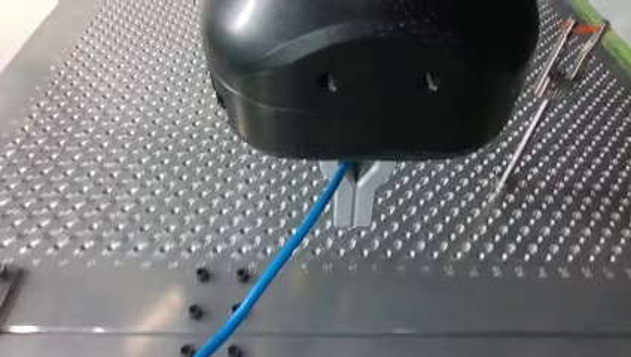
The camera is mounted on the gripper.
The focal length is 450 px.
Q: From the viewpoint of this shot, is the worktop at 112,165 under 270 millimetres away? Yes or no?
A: no
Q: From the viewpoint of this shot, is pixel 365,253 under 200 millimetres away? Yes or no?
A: no
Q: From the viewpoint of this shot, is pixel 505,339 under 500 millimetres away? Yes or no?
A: yes
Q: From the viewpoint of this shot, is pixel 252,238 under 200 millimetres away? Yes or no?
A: no
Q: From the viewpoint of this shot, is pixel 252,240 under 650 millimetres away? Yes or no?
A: yes
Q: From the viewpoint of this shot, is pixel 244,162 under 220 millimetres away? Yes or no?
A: no
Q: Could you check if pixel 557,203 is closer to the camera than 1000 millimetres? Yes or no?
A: yes
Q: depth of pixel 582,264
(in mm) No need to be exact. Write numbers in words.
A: three hundred eighty-nine millimetres
